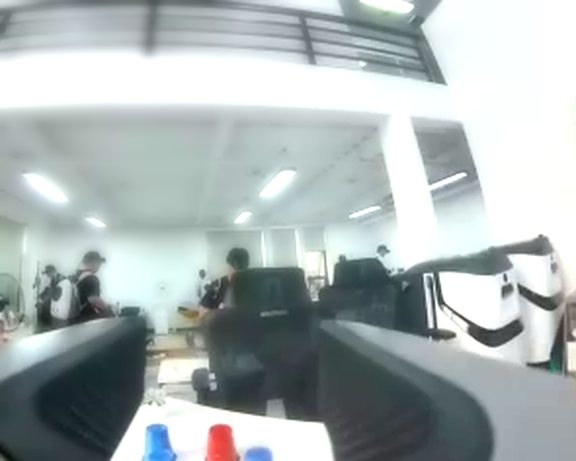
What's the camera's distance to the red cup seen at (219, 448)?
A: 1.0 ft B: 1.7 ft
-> B: 1.7 ft
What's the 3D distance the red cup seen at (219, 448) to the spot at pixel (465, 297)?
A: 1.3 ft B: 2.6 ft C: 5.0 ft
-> C: 5.0 ft
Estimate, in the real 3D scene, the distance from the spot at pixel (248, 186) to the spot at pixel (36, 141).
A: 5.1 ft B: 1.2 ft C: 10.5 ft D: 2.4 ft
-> C: 10.5 ft
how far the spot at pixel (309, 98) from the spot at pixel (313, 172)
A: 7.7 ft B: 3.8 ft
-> A: 7.7 ft
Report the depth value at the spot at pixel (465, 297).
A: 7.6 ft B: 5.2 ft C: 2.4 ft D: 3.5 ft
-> B: 5.2 ft
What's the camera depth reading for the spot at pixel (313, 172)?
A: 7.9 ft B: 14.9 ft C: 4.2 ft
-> B: 14.9 ft
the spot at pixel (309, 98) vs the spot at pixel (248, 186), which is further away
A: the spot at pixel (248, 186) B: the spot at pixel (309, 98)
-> A: the spot at pixel (248, 186)
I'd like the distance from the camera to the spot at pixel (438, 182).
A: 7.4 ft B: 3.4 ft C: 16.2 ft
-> C: 16.2 ft
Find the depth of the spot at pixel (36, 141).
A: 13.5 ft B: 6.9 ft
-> B: 6.9 ft
